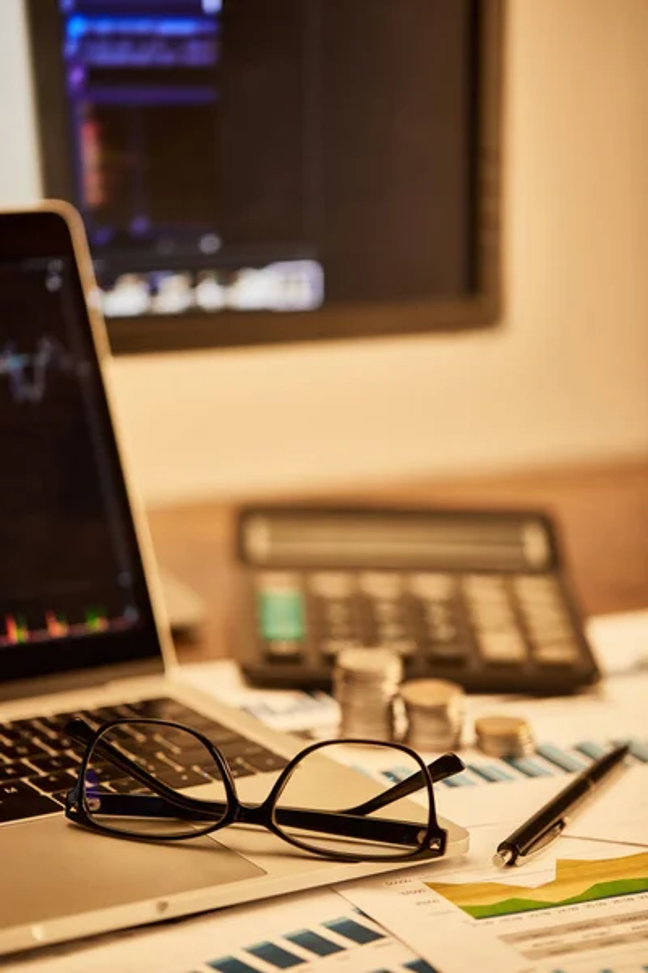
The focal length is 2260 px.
Prompt: Compute the depth of the calculator at 409,597 in camera coordinates.
[A] 106 cm
[B] 60 cm
Response: [A]

Prompt: What's the camera's distance to the eyeglass temple arm at 410,784?
[A] 51 cm
[B] 83 cm
[C] 137 cm
Response: [B]

Prompt: please estimate depth for the black pen at 556,811
[A] 85 cm
[B] 167 cm
[C] 43 cm
[D] 22 cm
Response: [A]

Prompt: Quick one: how much further out is pixel 21,222 than the black eyeglass frame at 269,806?
[A] 5 cm
[B] 19 cm
[C] 10 cm
Response: [B]

Prompt: What distance is the eyeglass lens at 355,793 from the camera at?
[A] 44 cm
[B] 86 cm
Response: [B]

